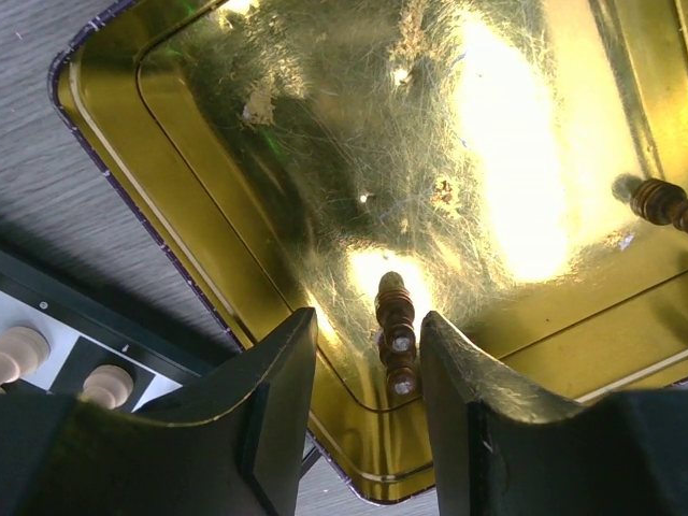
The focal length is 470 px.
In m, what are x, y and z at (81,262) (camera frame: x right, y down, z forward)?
(-0.102, 0.002, 0.187)

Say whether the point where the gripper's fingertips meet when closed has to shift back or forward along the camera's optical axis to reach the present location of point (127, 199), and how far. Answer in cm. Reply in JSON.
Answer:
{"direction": "back", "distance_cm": 2.9}

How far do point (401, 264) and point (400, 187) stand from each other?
0.101 feet

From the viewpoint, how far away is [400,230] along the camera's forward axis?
6.96 inches

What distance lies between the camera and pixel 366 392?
0.201 meters

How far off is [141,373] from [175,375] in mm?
13

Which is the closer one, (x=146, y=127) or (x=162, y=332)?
(x=146, y=127)

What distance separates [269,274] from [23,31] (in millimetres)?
112

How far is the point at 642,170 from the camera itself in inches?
6.57

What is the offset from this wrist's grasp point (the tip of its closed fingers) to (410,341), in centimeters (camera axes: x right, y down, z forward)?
(1.7, 1.0, 1.9)

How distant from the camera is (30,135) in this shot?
0.557 ft

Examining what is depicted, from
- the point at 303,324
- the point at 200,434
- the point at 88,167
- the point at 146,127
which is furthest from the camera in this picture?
the point at 88,167

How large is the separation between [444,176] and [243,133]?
0.239ft

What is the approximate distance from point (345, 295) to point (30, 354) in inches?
4.57

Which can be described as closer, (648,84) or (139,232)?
(648,84)

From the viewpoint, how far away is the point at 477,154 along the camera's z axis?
0.166m

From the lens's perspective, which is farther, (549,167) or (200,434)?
(549,167)

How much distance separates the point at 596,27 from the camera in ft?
0.491

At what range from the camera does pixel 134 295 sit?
19.2 centimetres

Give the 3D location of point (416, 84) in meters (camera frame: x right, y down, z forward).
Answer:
(0.025, -0.059, 0.157)

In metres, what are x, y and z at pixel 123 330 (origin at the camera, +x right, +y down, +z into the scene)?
(-0.083, 0.027, 0.180)

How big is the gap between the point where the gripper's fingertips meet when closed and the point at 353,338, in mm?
47

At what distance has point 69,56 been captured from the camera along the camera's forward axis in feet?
0.357

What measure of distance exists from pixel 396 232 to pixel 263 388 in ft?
0.344

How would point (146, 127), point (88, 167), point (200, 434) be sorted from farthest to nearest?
point (88, 167), point (146, 127), point (200, 434)

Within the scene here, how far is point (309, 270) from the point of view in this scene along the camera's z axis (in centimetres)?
18.3

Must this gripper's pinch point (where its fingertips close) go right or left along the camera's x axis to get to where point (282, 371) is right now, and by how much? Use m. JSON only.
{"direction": "left", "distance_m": 0.019}
